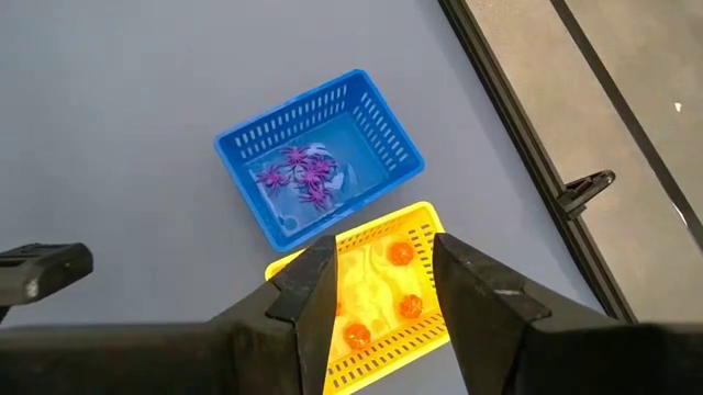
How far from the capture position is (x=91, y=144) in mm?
331

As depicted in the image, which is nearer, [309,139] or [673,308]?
[309,139]

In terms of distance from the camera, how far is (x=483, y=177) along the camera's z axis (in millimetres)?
388

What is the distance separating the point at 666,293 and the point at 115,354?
5.994ft

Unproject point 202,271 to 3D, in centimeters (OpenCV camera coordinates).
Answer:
(-13.1, 6.9, 32.1)

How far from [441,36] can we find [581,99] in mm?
1388

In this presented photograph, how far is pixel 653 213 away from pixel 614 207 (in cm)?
17.5

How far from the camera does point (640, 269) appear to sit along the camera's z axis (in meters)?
1.344

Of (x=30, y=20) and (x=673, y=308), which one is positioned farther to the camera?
(x=673, y=308)

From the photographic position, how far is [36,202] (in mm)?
312

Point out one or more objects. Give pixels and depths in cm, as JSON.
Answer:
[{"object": "blue tray", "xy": [319, 154], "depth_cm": 36.2}, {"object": "yellow tray", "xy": [383, 328], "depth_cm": 33.1}]

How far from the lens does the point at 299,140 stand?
361 mm

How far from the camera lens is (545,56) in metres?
1.499

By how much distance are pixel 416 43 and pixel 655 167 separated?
62.66 inches

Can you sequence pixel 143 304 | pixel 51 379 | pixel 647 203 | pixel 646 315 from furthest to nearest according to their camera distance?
1. pixel 647 203
2. pixel 646 315
3. pixel 143 304
4. pixel 51 379

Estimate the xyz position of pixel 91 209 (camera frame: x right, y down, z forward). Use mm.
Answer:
(-231, 12, 318)

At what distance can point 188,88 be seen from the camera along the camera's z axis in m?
0.358

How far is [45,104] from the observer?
13.08 inches
